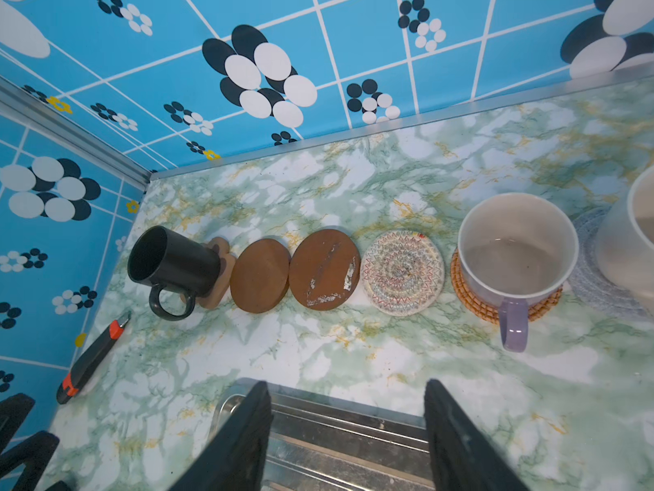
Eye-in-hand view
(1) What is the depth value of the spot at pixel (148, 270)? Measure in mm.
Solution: 443
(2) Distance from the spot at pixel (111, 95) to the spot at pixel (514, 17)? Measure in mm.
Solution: 661
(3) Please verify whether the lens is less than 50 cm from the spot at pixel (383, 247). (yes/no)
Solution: yes
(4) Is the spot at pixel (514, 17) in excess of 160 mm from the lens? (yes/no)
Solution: yes
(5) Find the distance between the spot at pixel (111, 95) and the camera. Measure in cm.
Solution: 53.2
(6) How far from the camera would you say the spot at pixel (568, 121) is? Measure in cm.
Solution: 31.4
